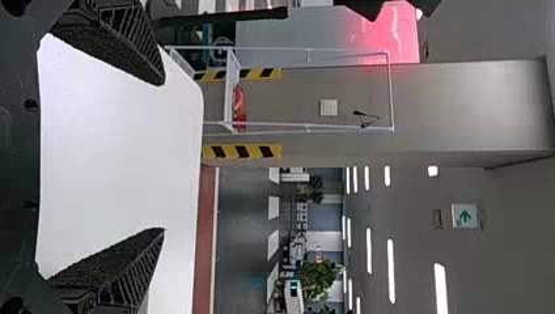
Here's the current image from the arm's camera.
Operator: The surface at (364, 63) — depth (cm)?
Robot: I'd estimate 219.0 cm.
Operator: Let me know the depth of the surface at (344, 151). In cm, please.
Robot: It's about 208.9 cm away.
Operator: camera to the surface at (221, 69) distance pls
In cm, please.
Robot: 231.3 cm from the camera.
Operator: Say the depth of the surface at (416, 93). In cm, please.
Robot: About 208.4 cm.
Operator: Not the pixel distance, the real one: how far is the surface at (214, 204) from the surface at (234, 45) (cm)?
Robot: The distance is about 164.1 cm.
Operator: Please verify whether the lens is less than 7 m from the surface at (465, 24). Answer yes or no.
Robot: Yes.
